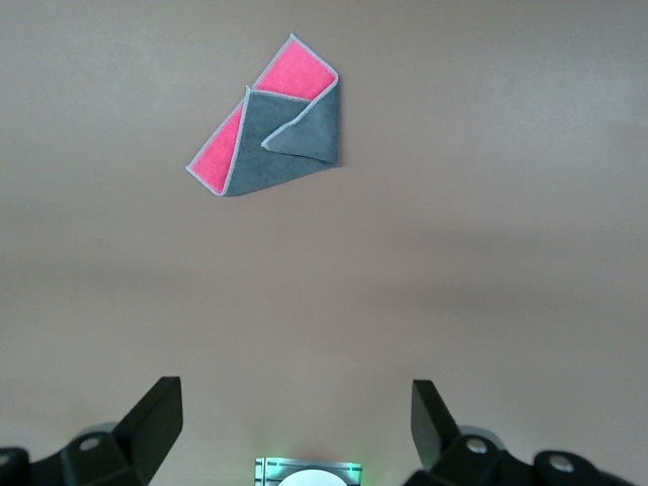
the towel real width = 146 millimetres
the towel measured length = 225 millimetres
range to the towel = 549 millimetres
